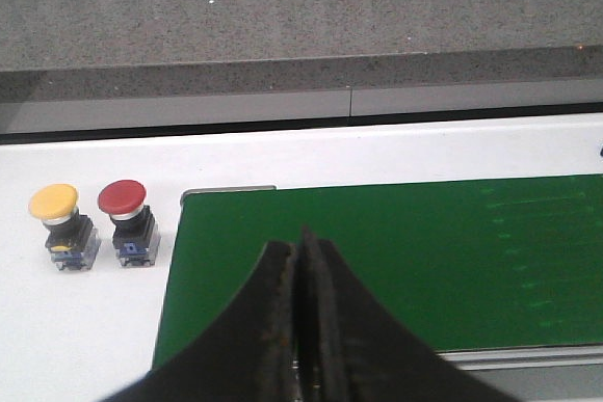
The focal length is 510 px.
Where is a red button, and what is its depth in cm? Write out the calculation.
Location: (122, 195)
Edges: (99, 197), (145, 197)
Size in the image = 145 - 99 = 46 px
Physical size ≈ 3.7 cm
Distance = focal length × physical size / size in the image = 510 × 3.7 / 46 = 41.0 cm
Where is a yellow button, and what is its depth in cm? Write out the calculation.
Location: (54, 201)
Edges: (30, 202), (76, 202)
Size in the image = 76 - 30 = 46 px
Physical size ≈ 3.6 cm
Distance = focal length × physical size / size in the image = 510 × 3.6 / 46 = 39.9 cm
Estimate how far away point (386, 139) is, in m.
0.582
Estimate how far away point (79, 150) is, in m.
0.587
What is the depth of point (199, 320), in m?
0.339
